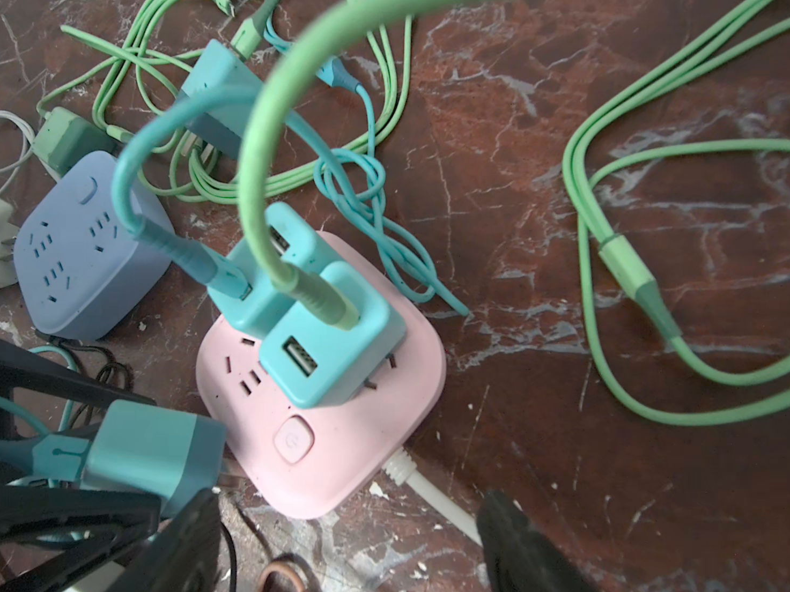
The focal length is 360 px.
Which side should I shove the teal charger plug located at column 252, row 312 from, right or left, so it slides out of the frame across the closer side edge?
Right.
With pixel rows counted downward from the top edge, which has the larger row number, the pink power strip located at column 309, row 455 or the teal charger plug located at column 252, row 312?
The pink power strip.
